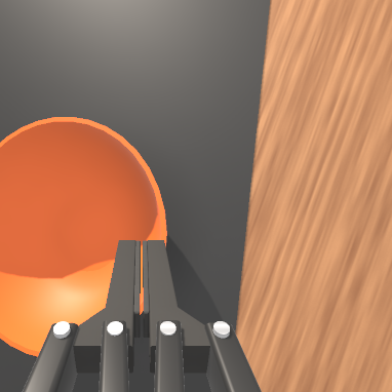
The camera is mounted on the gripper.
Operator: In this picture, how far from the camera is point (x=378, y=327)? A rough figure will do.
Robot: 8 inches
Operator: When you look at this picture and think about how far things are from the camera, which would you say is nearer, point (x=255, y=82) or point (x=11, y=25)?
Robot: point (x=255, y=82)
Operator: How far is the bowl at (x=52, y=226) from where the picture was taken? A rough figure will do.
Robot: 9 inches
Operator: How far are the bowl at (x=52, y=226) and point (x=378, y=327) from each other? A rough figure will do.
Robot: 9 inches
